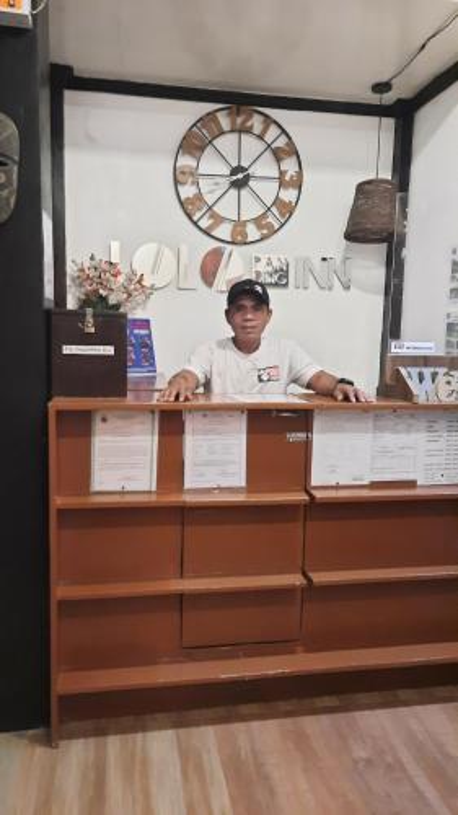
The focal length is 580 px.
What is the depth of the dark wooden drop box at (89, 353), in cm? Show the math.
Edge pixels: (90, 310), (89, 397)
Real size ≈ 27.5 cm
Size in pixels = sqrt((90 - 89)^2 + (397 - 310)^2) = 87 px
Distance from the camera = focal length * real size / size in pixels = 580 * 27.5 / 87 = 183.3 cm
